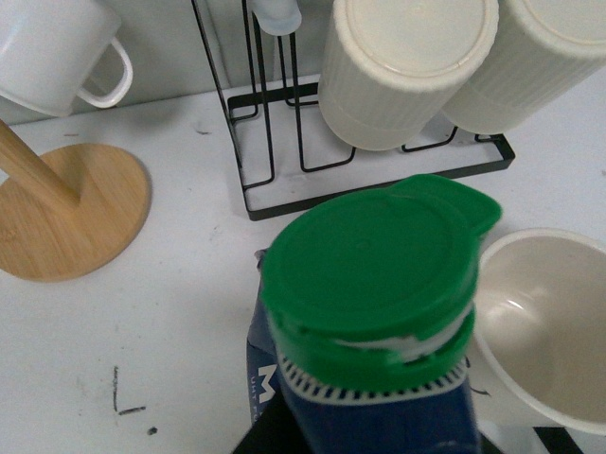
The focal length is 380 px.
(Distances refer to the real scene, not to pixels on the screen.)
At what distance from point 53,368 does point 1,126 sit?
15.9 centimetres

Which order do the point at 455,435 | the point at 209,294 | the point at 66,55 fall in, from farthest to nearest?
the point at 209,294, the point at 66,55, the point at 455,435

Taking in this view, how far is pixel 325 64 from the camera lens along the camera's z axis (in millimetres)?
209

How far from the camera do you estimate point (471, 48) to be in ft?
0.564

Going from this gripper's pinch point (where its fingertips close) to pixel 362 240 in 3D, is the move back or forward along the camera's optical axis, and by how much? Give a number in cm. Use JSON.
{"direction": "back", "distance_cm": 2.6}

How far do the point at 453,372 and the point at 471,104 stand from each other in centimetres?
21.1

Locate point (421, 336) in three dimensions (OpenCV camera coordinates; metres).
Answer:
(0.020, 0.018, 0.065)

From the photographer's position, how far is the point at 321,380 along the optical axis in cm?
6.9

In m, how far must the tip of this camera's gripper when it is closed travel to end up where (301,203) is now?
0.209

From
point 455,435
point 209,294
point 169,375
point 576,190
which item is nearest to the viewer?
point 455,435

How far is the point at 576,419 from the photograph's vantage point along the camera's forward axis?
14.8cm

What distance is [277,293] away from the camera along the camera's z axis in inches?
2.84

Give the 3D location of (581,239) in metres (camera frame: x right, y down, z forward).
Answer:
(0.142, 0.003, 0.191)

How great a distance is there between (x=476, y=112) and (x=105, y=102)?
243 millimetres

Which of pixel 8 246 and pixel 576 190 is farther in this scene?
pixel 576 190

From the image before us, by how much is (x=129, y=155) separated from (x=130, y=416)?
20.7 centimetres

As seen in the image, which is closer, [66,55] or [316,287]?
[316,287]

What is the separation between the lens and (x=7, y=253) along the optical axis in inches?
11.07

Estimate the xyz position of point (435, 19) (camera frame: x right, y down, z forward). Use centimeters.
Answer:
(6.0, -9.8, 17.2)

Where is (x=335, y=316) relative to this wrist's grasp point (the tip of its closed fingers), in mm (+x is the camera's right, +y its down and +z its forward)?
(-3, -7, -35)

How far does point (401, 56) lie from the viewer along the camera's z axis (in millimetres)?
170

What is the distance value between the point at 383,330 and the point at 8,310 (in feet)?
1.025

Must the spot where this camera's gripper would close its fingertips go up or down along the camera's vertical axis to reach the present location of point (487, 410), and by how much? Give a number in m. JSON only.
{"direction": "down", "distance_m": 0.075}

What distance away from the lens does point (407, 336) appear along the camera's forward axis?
0.213 feet

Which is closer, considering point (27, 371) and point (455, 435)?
point (455, 435)

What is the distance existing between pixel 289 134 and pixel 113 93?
147mm

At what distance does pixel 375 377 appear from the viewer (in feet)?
0.221
